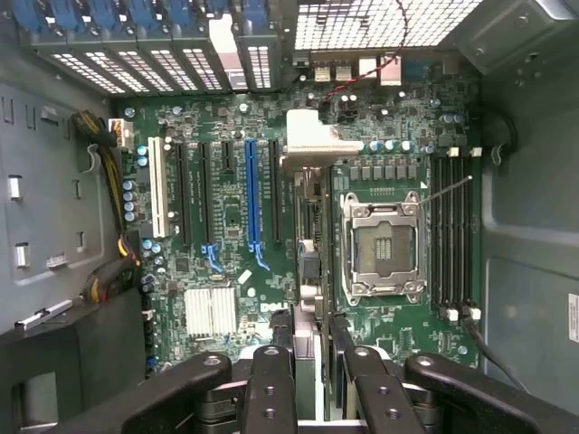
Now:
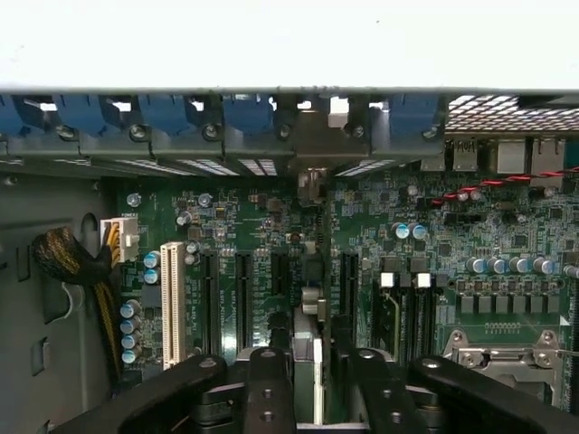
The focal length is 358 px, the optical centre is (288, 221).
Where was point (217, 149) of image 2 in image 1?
[169, 38]
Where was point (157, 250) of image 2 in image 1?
[146, 144]
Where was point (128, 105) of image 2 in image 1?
[125, 16]
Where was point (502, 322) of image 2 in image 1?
[381, 187]
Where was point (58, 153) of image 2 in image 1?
[91, 43]
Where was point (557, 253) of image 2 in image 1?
[416, 138]
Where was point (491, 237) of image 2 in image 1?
[370, 129]
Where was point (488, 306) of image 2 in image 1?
[368, 173]
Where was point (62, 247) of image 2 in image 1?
[89, 117]
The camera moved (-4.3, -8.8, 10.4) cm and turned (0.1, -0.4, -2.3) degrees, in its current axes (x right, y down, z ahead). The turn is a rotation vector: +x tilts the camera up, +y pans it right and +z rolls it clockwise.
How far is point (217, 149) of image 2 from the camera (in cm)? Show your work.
In image 1: (169, 38)
Lens distortion: small
With the camera's turn undone = (169, 38) rotated by (-0.1, 0.4, 2.3) degrees = (179, 35)
Shift in y = 35 − 149 = -114 px
Pixels from centre = 35 − 221 = -186 px
Depth = (focal length × move down − pixels from centre × move ahead) ÷ shift = (358 × (-8.8) − (-186) × 10.4) ÷ (-114) = (-3150.4 − (-1934.4)) ÷ (-114) = -1216 ÷ (-114) = 10.7 cm
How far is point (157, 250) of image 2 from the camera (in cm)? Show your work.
In image 1: (146, 144)
Lens distortion: small
With the camera's turn undone = (146, 144) rotated by (-0.1, 0.4, 2.3) degrees = (152, 139)
Shift in y = 139 − 250 = -111 px
Pixels from centre = 139 − 221 = -82 px
Depth = (focal length × move down − pixels from centre × move ahead) ÷ shift = (358 × (-8.8) − (-82) × 10.4) ÷ (-111) = (-3150.4 − (-852.8)) ÷ (-111) = -2297.6 ÷ (-111) = 20.7 cm
